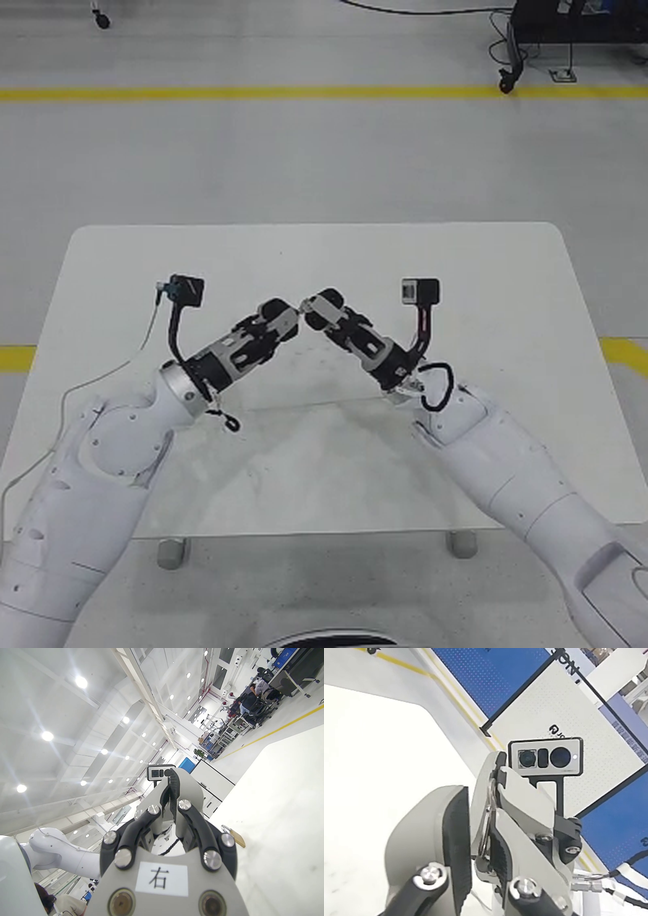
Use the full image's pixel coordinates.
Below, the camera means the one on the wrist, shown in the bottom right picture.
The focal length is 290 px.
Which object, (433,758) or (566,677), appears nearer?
(433,758)

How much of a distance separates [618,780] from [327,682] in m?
2.594

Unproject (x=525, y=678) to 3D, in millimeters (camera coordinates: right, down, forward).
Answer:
(411, -1062, 3147)

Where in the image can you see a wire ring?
(484, 825)

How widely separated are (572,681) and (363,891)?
118.92 inches

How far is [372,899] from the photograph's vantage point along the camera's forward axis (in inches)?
11.97

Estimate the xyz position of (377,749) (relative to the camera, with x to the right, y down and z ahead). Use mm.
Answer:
(-179, -53, 488)

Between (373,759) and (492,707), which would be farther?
(492,707)

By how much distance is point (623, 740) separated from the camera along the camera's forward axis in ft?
9.305

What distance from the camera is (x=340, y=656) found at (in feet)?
6.895

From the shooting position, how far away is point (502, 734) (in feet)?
11.032

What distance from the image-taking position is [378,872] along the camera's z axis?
13.07 inches

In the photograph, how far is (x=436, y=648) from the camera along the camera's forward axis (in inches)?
139.92

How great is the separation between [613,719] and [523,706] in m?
0.934

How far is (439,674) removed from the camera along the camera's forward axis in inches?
140.99

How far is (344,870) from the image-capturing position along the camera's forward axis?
30.2 centimetres

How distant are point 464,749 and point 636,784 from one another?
5.627 feet

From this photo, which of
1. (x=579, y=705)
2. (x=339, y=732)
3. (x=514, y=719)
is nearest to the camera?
(x=339, y=732)
